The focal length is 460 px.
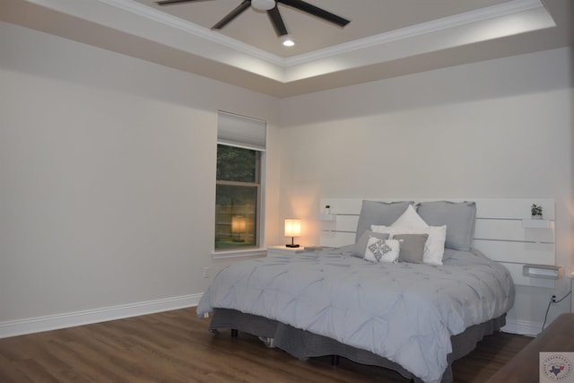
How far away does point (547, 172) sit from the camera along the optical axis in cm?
412

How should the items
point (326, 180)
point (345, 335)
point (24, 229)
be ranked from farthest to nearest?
point (326, 180), point (24, 229), point (345, 335)

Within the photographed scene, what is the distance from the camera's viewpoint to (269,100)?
6141mm

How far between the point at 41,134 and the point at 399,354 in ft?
11.3

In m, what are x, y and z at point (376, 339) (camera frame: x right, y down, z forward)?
(0.53, 0.88, 2.71)

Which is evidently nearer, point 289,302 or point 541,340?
point 541,340

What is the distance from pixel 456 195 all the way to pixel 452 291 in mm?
1916

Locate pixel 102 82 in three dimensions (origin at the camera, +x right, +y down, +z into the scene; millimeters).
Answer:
(-1784, -1051, 4414)

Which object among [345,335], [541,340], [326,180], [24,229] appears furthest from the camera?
[326,180]

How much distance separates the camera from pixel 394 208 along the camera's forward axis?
4.70 m

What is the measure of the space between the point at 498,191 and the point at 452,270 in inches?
49.4

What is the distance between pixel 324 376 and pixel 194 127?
324cm

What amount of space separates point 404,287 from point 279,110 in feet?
12.9

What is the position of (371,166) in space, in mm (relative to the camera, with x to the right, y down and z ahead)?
(988, -293, 5312)

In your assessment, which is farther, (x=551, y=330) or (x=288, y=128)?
(x=288, y=128)

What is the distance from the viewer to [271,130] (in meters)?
6.16

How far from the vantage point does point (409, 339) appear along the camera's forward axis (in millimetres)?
2584

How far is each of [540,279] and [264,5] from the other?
10.8ft

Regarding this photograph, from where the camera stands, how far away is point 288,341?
129 inches

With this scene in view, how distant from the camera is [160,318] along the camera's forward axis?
14.6 feet

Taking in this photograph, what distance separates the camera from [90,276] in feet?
14.0

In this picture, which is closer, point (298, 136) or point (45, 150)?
point (45, 150)

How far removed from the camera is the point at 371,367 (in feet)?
10.3
